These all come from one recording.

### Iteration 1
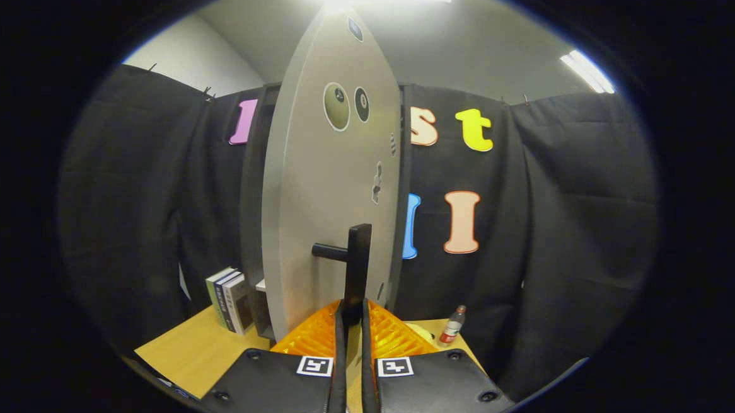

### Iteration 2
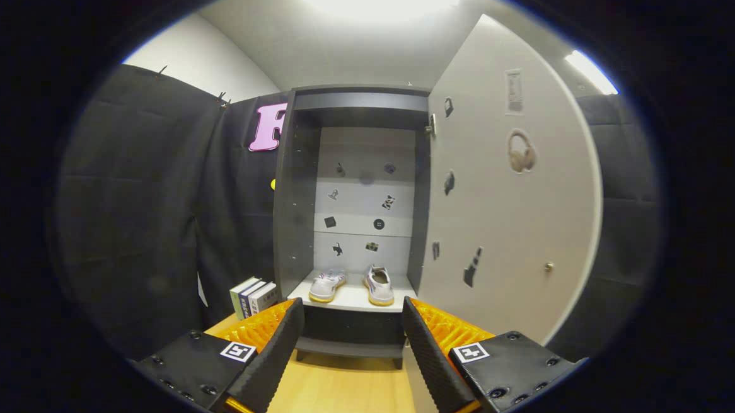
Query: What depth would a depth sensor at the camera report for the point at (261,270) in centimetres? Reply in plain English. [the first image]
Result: In camera coordinates, the point at (261,270) has a depth of 47 cm.
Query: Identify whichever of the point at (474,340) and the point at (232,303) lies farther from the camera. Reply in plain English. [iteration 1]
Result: Comparing the point at (474,340) with the point at (232,303), the object at greater depth is the point at (474,340).
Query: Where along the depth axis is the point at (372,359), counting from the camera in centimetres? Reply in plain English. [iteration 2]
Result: Looking through the camera, the point at (372,359) is about 50 cm away.
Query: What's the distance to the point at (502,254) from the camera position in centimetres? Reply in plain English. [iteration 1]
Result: The camera depth at the point at (502,254) is 80 cm.
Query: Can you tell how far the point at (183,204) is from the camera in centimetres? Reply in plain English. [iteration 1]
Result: From the lens, the point at (183,204) is about 74 cm away.
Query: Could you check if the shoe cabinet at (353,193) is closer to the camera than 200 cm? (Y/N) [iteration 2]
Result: Y
